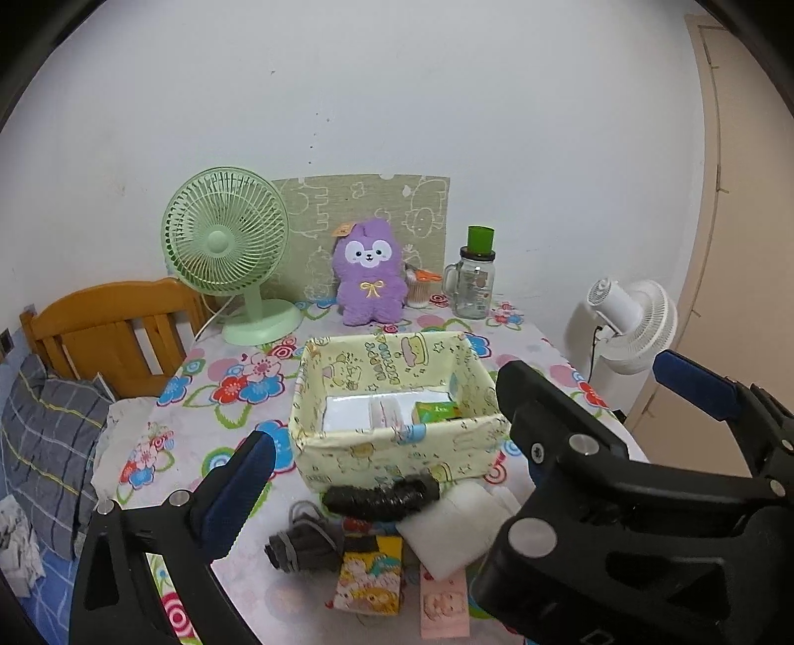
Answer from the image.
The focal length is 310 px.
To slide the green desk fan toward the purple plush, which way do I push it, right or left, from the camera's view?
A) right
B) left
Answer: A
In a mirrored, selfie-style preview of this shot, which way from the green desk fan is the purple plush: right or left?
A) left
B) right
Answer: A
A robot ignoring depth compares the image sizes of the green desk fan and the purple plush. Would it underestimate or overestimate the true size of the green desk fan relative to the purple plush?
A) overestimate
B) underestimate
Answer: A
With two side-by-side cameras at this spot, which would have the smaller pixel offset between views: the green desk fan or the purple plush?
A) the purple plush
B) the green desk fan
Answer: A
